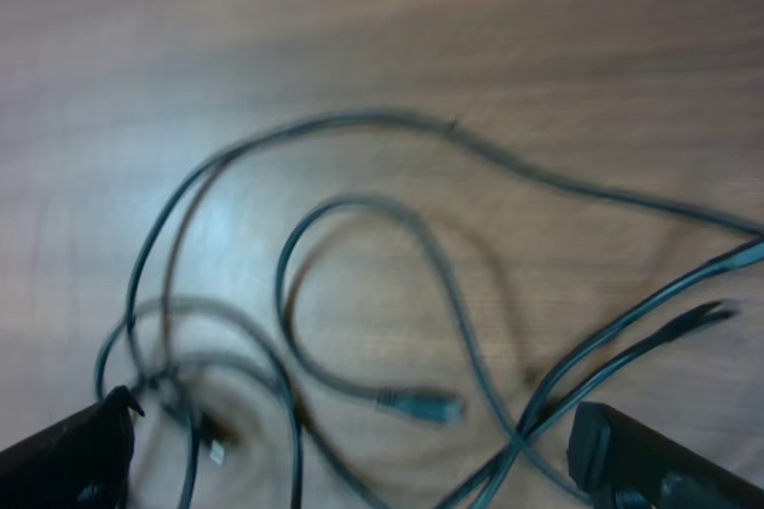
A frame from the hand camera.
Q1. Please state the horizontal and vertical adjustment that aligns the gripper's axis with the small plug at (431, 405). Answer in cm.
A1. Right by 3.8 cm and down by 10.6 cm.

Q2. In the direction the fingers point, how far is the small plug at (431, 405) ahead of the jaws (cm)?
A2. Approximately 12.2 cm.

